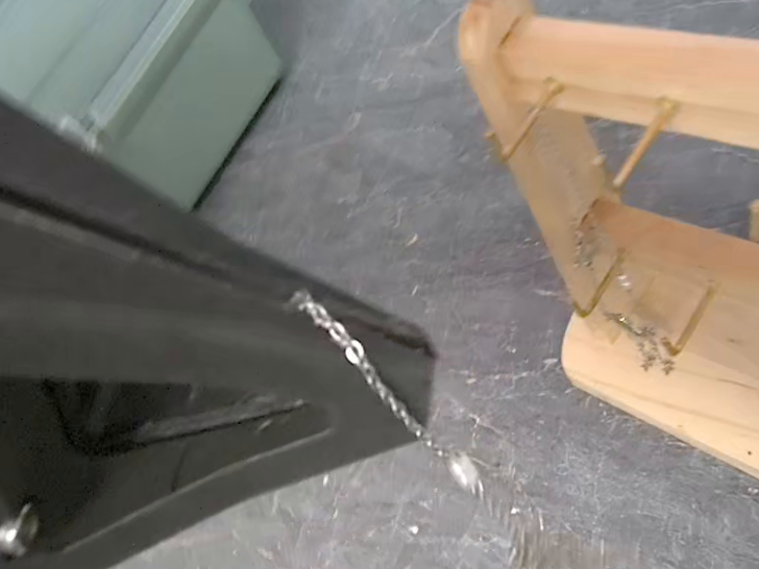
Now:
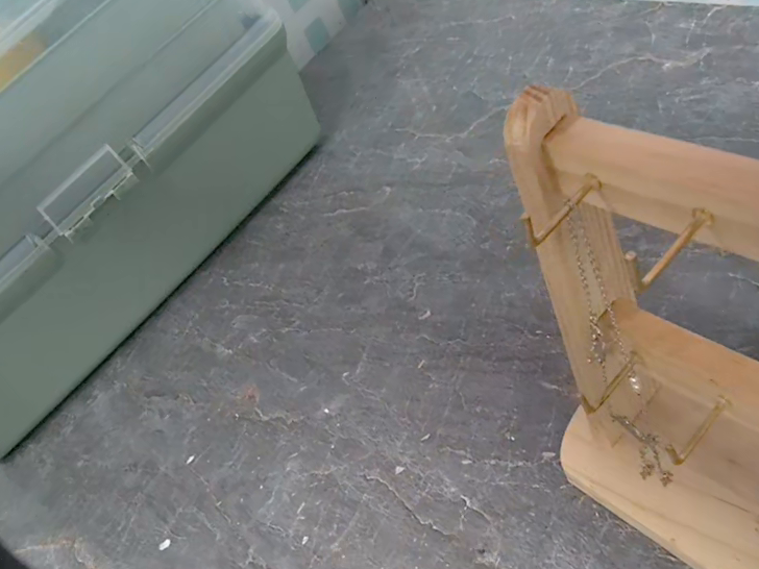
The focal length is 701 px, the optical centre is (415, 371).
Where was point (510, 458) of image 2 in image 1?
[513, 370]
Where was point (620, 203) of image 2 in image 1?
[585, 102]
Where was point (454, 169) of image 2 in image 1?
[421, 82]
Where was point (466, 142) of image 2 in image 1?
[431, 51]
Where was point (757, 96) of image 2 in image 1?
out of view
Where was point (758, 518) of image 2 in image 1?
out of view
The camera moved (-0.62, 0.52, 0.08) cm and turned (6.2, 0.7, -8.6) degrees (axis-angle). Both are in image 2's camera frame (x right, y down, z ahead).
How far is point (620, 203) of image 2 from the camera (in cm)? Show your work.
Same point in image 1: (585, 102)
Lens distortion: small, but non-square pixels can throw off triangulation
Depth ≈ 23.1 cm
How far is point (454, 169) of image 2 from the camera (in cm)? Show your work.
Same point in image 1: (421, 82)
Lens distortion: small, but non-square pixels can throw off triangulation
Depth ≈ 57.1 cm
